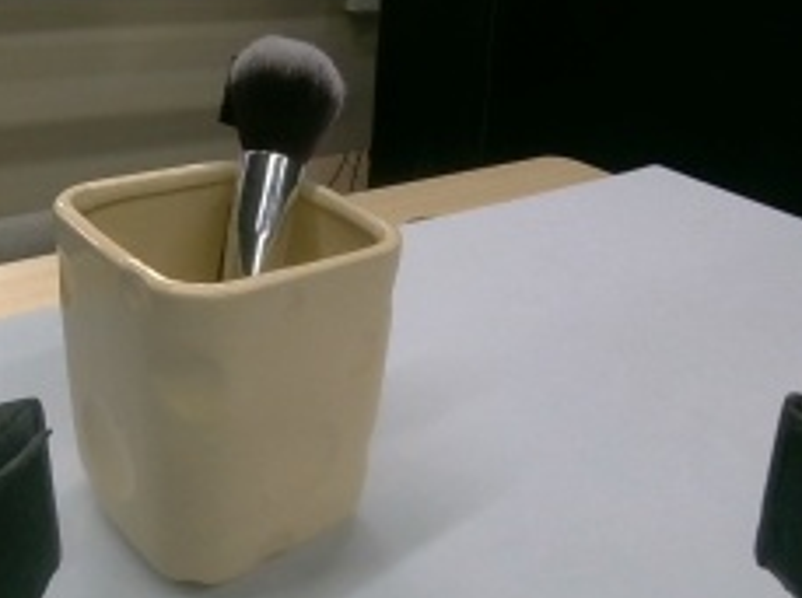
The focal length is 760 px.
To tow the cup toward the nearer side edge of the picture, do you pull it right?
No.
Is there more horizontal room between the cup and the right edge of the photo than between it and the left edge?
Yes.
